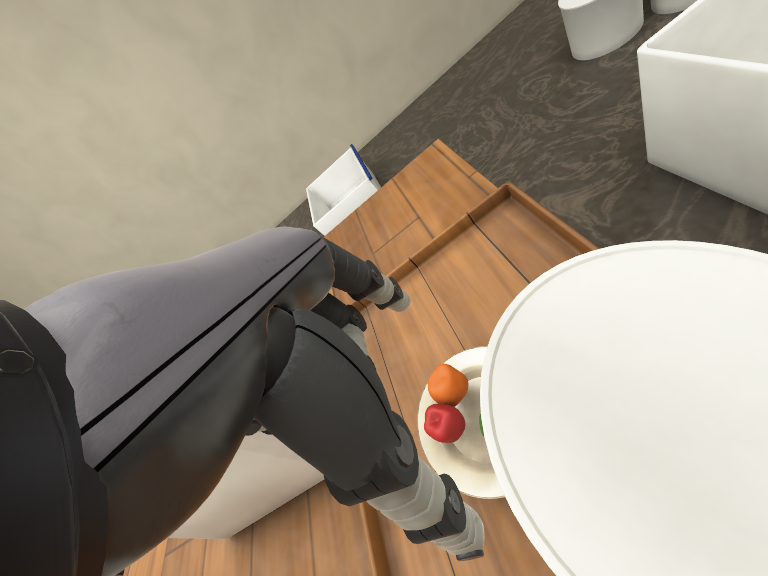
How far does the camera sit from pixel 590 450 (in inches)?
6.99

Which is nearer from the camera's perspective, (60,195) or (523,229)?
(523,229)

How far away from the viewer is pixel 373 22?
8.470ft

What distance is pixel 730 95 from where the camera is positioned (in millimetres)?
893

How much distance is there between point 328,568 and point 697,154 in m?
1.548

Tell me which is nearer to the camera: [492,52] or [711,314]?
[711,314]

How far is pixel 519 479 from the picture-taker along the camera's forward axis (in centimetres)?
18.0

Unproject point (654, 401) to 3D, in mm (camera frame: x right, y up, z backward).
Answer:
(147, -62, -181)

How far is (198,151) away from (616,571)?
135.06 inches

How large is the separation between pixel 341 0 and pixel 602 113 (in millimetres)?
2044

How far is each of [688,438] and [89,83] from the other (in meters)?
3.532

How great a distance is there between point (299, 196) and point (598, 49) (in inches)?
100.28

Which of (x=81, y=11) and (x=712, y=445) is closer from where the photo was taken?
(x=712, y=445)

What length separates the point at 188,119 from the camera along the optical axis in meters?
2.676

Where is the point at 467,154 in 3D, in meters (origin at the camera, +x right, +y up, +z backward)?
(0.535, 0.855, -2.129)

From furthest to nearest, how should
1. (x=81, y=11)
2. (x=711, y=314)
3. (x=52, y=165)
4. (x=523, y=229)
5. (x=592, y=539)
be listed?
(x=52, y=165) → (x=81, y=11) → (x=523, y=229) → (x=711, y=314) → (x=592, y=539)

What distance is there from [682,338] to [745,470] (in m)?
0.067

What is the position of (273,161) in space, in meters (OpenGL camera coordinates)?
(-1.013, 1.160, -3.047)

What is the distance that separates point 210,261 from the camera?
7.4cm

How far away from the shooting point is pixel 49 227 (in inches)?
115.00

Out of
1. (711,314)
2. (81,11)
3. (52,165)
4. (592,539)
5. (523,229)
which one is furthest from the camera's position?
(52,165)

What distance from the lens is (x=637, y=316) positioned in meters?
0.205

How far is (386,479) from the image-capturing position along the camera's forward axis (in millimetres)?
86
